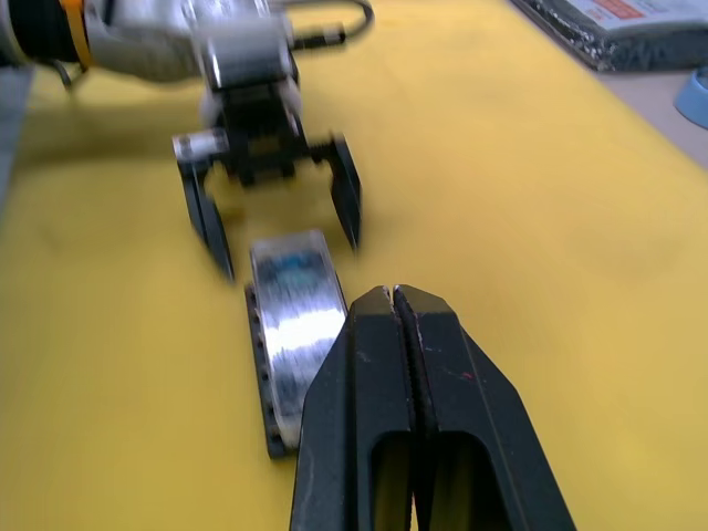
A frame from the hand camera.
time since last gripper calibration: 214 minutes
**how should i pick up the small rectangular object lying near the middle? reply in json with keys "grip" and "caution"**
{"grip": "hold it gently by its two long sides", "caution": "don't squeeze hard or scratch the top"}

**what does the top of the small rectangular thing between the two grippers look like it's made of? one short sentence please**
It looks like it's made of clear, shiny plastic.

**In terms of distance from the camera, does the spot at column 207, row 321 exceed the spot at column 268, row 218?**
Nope

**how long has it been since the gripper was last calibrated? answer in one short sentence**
It has been 214 minutes since the last gripper calibration.

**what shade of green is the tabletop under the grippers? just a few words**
it's yellow, not green

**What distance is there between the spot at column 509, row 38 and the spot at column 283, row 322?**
~431 mm

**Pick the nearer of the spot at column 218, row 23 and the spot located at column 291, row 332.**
The spot located at column 291, row 332

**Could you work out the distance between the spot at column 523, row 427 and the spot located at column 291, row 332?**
~136 mm

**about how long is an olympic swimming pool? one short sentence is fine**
An olympic swimming pool is 50 metres long.

